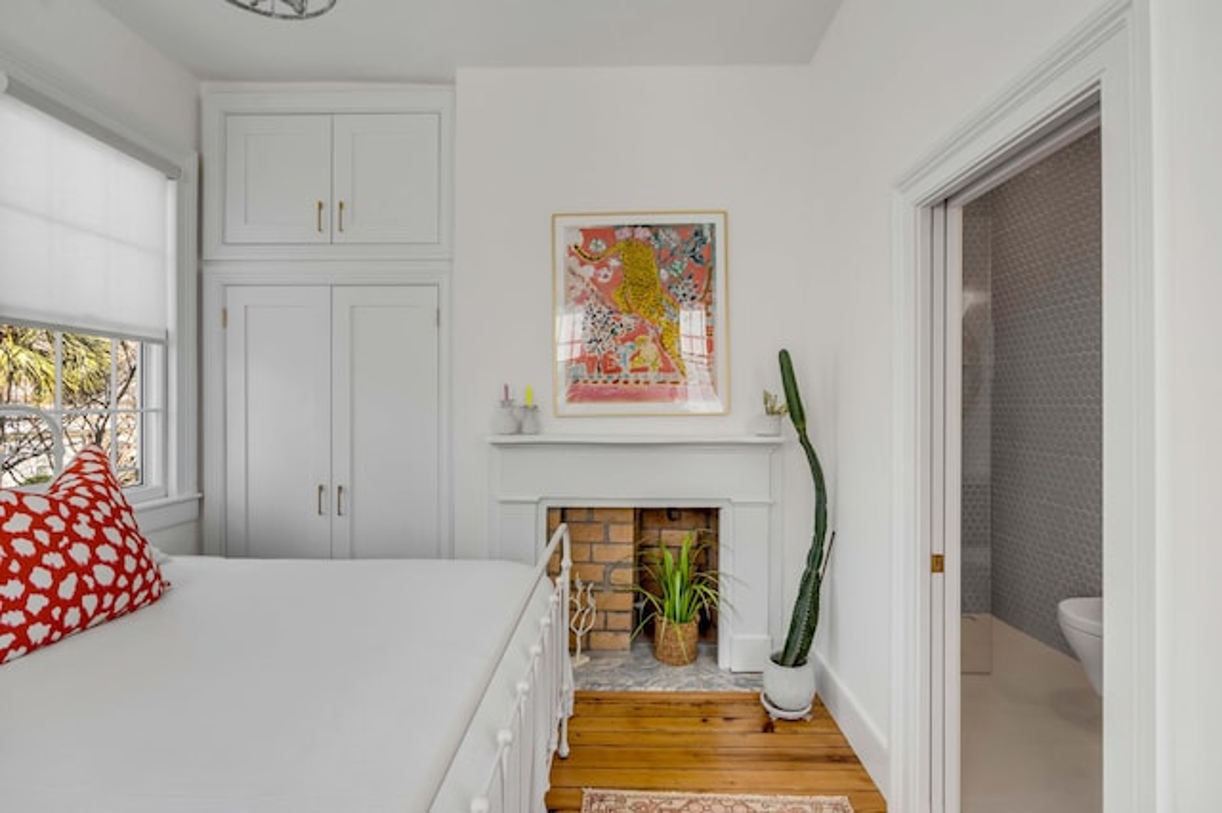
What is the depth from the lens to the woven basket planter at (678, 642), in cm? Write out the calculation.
Edge pixels: (670, 620), (670, 666)
True span across the line of sight ≈ 20.8 cm
Span in the image = 666 − 620 = 46 px
Focal length ≈ 570 px
Distance from the camera = focal length × true span ÷ span in the image = 570 × 20.8 ÷ 46 = 257.7 cm
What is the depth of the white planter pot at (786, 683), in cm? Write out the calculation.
Edge pixels: (776, 658), (776, 708)
True span across the line of sight ≈ 18.9 cm
Span in the image = 708 − 658 = 50 px
Distance from the camera = focal length × true span ÷ span in the image = 570 × 18.9 ÷ 50 = 215.5 cm
